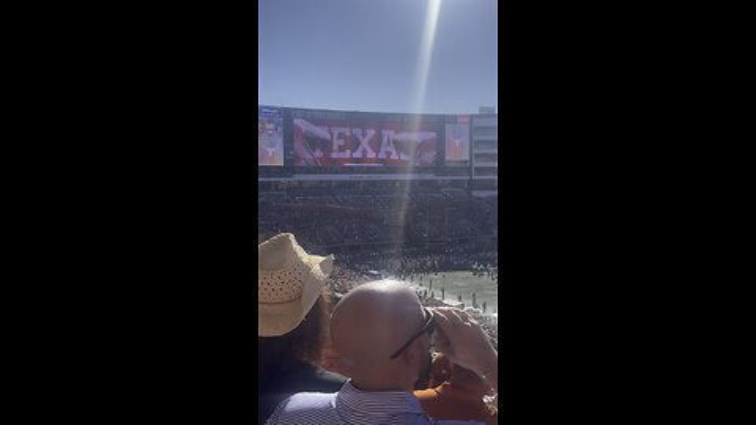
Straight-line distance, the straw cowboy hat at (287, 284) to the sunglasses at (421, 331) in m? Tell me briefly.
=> About 0.39 meters apart.
